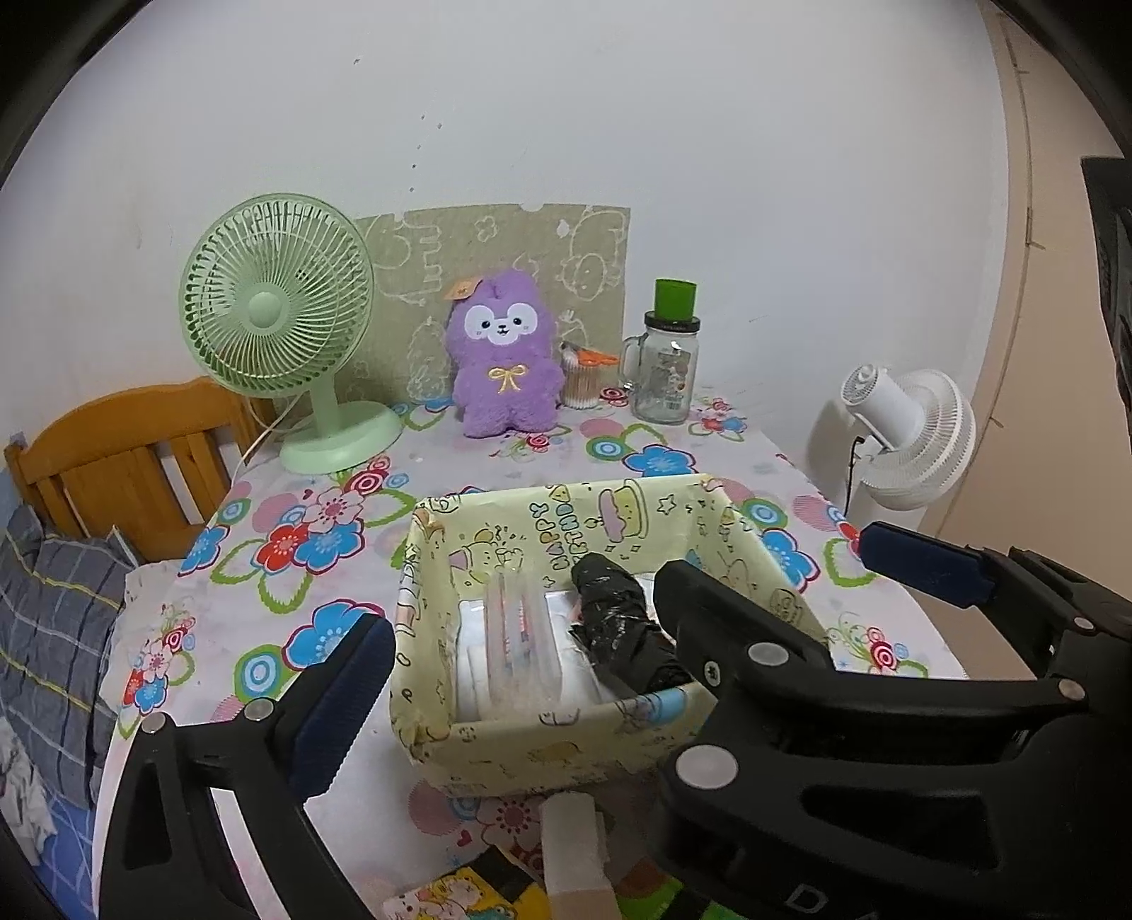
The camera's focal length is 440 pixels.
Q1. The purple plush toy: how wide?
A1. 4.8 in

Q2. As seen in the photo, which lies farther from the camera: the purple plush toy or the yellow cartoon-print fabric box?
A2. the purple plush toy

